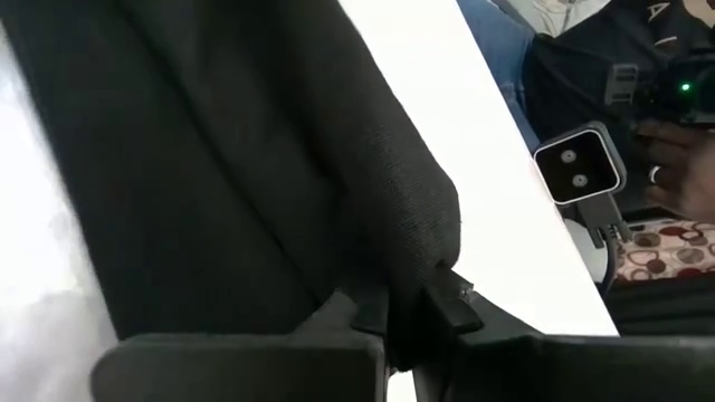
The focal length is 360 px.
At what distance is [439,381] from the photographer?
67 mm

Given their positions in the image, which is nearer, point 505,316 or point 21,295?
point 505,316

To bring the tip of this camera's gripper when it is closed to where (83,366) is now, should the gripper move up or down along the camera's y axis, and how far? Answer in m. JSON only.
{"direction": "down", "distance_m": 0.029}

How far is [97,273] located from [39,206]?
2.7 cm

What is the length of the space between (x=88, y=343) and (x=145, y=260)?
0.028 metres

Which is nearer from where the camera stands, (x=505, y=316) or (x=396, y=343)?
(x=505, y=316)

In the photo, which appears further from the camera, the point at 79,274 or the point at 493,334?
the point at 79,274

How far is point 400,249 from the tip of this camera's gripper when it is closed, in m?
0.018

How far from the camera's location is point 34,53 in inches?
4.71

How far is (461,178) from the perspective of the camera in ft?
0.853

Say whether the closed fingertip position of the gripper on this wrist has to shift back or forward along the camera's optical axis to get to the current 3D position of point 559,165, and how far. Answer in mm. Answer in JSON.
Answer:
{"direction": "forward", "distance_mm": 184}

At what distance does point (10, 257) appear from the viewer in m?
0.103

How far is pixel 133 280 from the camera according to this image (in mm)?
117

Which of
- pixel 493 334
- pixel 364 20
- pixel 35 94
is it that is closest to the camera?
pixel 493 334

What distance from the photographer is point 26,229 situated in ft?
0.350

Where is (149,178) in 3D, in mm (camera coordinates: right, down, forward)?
(-76, -9, 129)

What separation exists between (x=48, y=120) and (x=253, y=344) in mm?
130

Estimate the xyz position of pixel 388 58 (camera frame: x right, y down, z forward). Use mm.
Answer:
(19, -101, 250)

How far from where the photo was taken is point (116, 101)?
0.424 ft

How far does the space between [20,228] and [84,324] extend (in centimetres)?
3.4

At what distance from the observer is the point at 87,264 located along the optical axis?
0.371 feet

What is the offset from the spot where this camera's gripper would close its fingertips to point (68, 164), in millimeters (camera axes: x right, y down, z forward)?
(-105, -32, 7)

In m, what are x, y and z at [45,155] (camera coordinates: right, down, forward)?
(-0.101, -0.016, 0.115)

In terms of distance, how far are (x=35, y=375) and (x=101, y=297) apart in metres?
0.024

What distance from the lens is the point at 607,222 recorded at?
30.0 centimetres

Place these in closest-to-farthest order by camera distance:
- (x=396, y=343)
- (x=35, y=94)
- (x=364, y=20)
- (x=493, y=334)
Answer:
1. (x=493, y=334)
2. (x=396, y=343)
3. (x=35, y=94)
4. (x=364, y=20)
